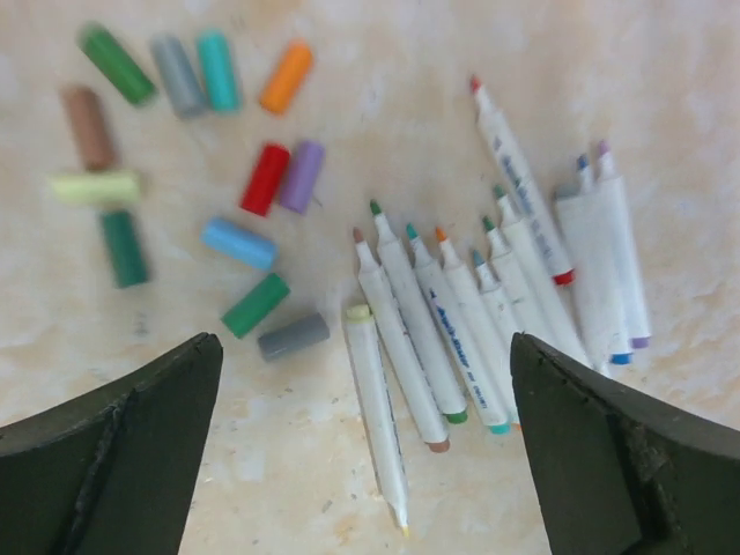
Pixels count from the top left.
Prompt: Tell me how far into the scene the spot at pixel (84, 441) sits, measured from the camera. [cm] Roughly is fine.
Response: 8 cm

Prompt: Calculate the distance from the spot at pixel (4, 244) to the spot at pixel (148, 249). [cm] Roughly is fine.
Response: 5 cm

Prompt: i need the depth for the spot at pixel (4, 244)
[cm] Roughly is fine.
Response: 19 cm

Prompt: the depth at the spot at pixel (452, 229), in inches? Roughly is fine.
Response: 10 in

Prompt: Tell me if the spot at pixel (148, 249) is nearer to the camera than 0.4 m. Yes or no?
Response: Yes

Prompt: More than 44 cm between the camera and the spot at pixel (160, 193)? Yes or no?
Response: No

